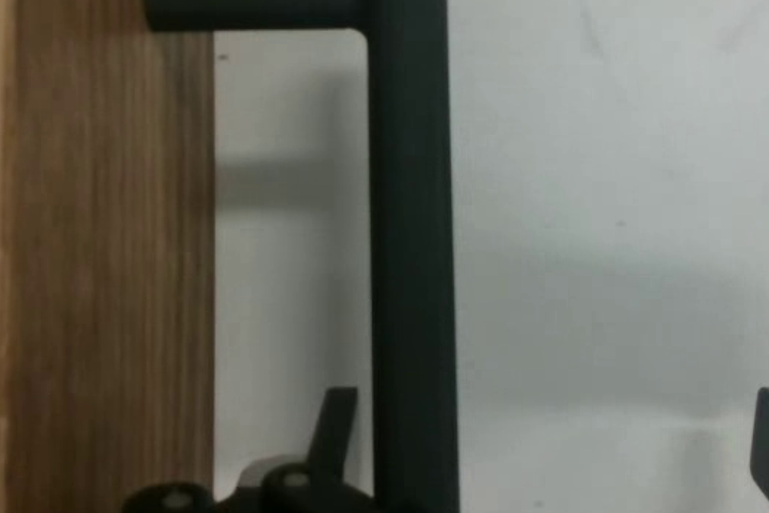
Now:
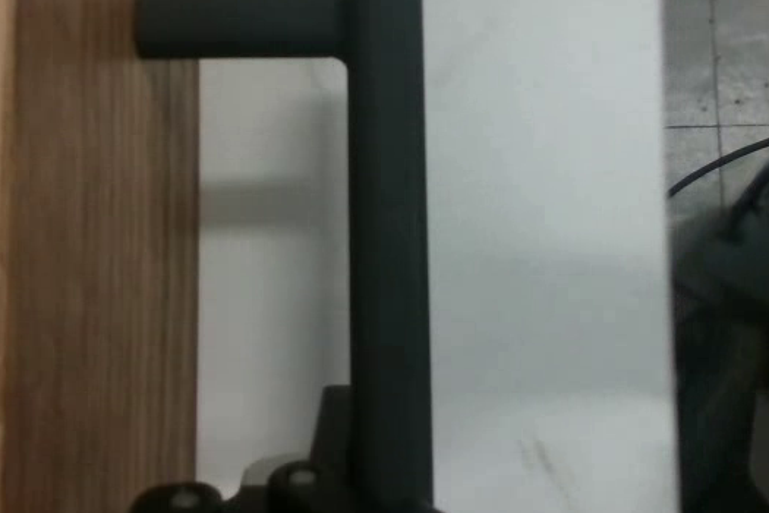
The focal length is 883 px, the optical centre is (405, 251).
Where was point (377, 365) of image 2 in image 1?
moved
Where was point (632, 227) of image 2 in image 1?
out of view
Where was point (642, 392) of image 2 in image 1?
out of view
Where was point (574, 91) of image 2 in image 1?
out of view
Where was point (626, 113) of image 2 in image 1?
out of view
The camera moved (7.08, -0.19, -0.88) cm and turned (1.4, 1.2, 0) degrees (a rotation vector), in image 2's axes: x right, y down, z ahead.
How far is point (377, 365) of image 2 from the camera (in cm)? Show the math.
In image 1: it moved, so can't triangulate
Depth by eye ≈ 12.8 cm
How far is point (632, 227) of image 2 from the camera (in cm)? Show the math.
In image 1: out of view, so can't triangulate
Depth by eye ≈ 23.8 cm
